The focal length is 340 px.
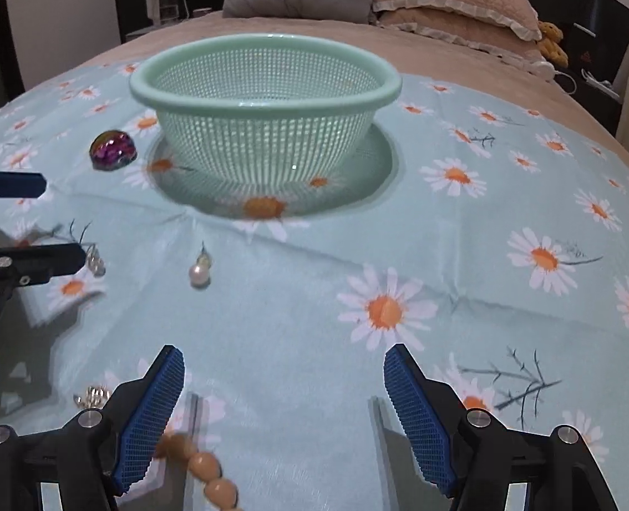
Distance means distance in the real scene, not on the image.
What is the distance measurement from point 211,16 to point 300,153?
1.32 m

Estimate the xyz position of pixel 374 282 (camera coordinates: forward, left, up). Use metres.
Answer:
(0.186, -0.033, -0.014)

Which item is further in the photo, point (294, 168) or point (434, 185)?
point (434, 185)

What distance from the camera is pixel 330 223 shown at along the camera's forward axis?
0.701 ft

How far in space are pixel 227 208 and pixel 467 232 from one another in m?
0.16

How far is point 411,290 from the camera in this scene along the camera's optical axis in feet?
0.60

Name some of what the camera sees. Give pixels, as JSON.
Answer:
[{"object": "bead bracelet", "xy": [220, 499]}]

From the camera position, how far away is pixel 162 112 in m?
0.19

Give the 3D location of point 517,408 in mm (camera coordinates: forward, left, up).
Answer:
(135, -103, -74)

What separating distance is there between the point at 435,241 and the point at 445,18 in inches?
49.63

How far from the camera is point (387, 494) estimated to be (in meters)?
0.11

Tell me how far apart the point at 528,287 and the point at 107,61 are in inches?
36.76

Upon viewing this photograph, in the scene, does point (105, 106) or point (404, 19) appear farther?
point (404, 19)

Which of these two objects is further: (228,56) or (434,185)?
(228,56)

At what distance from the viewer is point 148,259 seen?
183mm

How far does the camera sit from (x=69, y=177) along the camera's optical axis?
0.785 feet

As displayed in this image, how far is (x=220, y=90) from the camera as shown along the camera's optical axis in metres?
0.31

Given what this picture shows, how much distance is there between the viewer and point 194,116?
16.7cm
